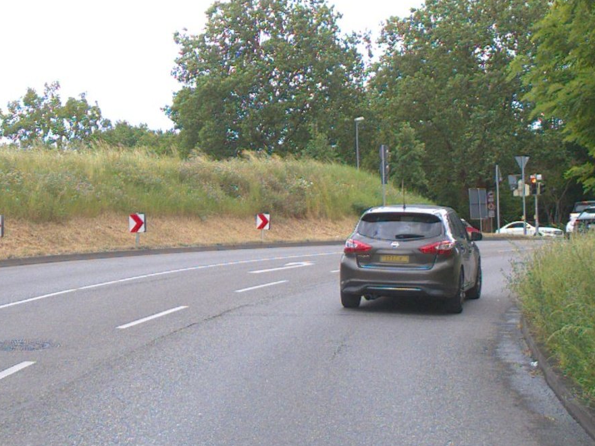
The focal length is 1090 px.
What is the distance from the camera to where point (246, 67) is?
72.3 metres

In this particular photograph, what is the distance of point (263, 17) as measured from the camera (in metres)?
72.7

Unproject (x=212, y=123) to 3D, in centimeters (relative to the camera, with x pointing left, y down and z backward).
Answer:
(535, -596, -6838)

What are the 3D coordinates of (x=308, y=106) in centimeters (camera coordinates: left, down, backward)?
(-74, -728, -7159)

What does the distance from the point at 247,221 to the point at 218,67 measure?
3316cm

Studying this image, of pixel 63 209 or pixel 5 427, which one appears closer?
pixel 5 427

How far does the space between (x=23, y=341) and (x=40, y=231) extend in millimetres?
19335

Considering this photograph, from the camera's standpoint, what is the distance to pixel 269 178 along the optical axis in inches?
1765

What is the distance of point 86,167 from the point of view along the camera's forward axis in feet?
122

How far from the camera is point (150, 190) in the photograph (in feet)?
124

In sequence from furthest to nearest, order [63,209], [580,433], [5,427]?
1. [63,209]
2. [580,433]
3. [5,427]

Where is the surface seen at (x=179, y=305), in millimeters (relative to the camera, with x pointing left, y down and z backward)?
(1753, 1159, -16096)

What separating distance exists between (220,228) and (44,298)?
22.2 m

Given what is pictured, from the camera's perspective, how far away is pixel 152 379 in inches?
367

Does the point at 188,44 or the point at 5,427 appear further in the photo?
the point at 188,44

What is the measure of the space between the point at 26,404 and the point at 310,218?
36865 millimetres

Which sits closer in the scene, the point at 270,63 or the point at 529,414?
the point at 529,414

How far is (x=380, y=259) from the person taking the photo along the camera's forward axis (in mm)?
15485

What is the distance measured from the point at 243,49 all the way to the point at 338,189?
2910cm

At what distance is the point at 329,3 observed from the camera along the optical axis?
75135mm

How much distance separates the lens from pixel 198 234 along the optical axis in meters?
37.1

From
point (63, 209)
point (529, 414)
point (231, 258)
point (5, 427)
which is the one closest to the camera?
point (5, 427)

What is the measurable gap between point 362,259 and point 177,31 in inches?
2346
